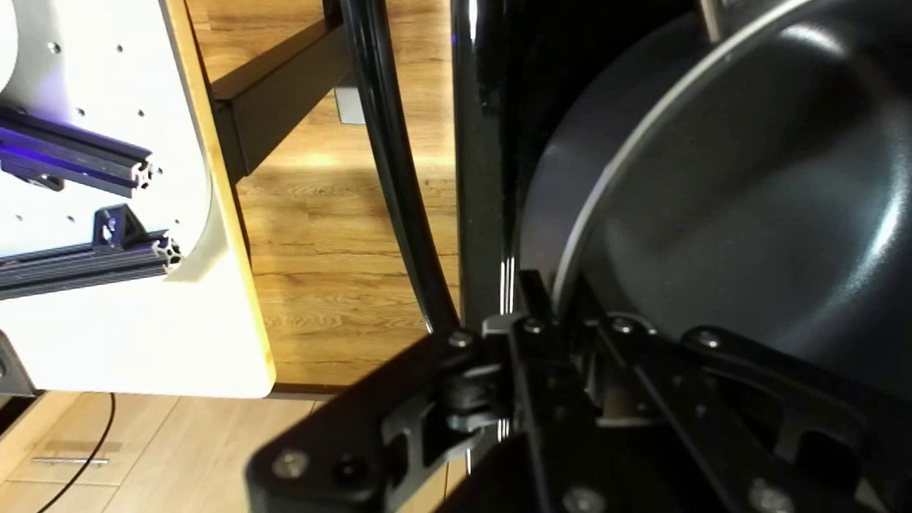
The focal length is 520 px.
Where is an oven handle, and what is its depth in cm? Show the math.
Location: (395, 149)
Opposite edges: (377, 172), (413, 163)
Apparent size = √((413 - 377)² + (172 - 163)²) = 37 px
Physical size ≈ 2.3 cm
Depth = focal length · physical size / apparent size = 520 · 2.3 / 37 = 32.3 cm
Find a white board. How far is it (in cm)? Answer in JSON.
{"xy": [143, 335], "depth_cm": 45.5}
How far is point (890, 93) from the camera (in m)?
0.19
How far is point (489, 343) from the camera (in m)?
0.13
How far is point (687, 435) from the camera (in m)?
0.09
